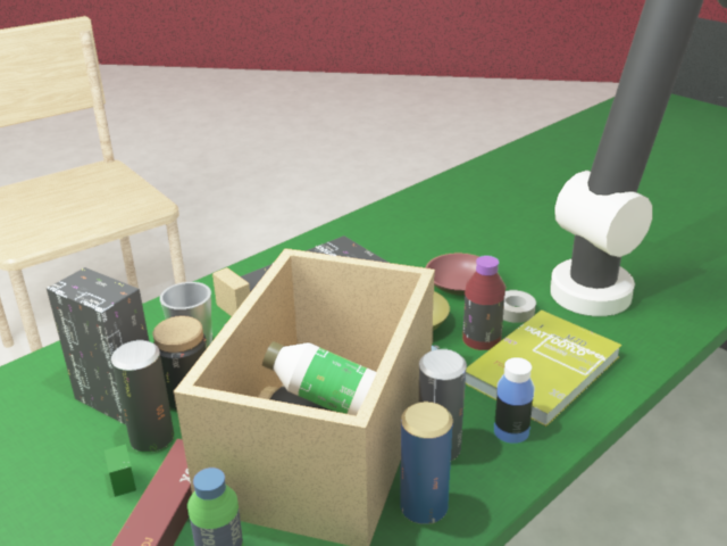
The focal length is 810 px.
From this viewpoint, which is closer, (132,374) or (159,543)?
(159,543)

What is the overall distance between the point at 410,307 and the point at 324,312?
17.7cm

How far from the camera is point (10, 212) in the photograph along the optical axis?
201.5 cm

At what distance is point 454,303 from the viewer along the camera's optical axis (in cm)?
125.1

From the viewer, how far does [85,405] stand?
106.1cm

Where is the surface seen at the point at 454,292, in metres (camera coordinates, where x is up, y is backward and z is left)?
(-0.031, -1.243, -0.141)

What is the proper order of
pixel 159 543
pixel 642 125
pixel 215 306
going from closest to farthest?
pixel 159 543
pixel 642 125
pixel 215 306

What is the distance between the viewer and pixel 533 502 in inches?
35.56

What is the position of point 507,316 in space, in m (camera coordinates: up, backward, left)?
(-0.066, -1.204, -0.215)

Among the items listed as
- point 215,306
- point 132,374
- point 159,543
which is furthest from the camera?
point 215,306

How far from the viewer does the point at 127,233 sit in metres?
1.952

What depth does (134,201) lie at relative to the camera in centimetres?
205.4

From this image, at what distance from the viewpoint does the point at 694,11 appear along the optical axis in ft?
3.428

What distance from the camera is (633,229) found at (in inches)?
45.58

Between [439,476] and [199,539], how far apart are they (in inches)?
9.87

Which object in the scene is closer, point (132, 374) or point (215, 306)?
point (132, 374)

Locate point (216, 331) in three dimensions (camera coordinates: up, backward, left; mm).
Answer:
(-86, -1198, 217)

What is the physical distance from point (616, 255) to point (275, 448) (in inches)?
23.95

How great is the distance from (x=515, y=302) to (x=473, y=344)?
133 millimetres

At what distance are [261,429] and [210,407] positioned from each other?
0.056 m

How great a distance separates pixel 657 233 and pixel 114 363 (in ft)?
3.188

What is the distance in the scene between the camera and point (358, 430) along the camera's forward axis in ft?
2.522
